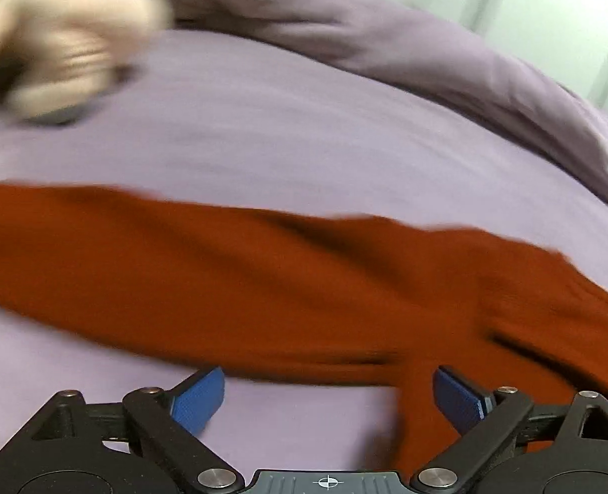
Find how much deeper the spot at <488, 133> is than the spot at <369, 294> in this image. -> About 15.7 inches.
Which object lies further away from the lens, the spot at <270, 142> or the spot at <277, 81>? -> The spot at <277, 81> is farther.
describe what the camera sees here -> A slightly blurry view of a rust-colored garment spread on pale purple bedding, with a cream, fuzzy-looking object in the top left corner and a gripper with blue pads at the bottom.
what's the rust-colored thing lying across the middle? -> It looks like a long-sleeved garment with one sleeve stretched out to the left.
Depth to the spot at <130, 385>, please. -> The depth is 6.1 inches.
depth of the sheet at <274, 138> -> It's 15.1 inches away.
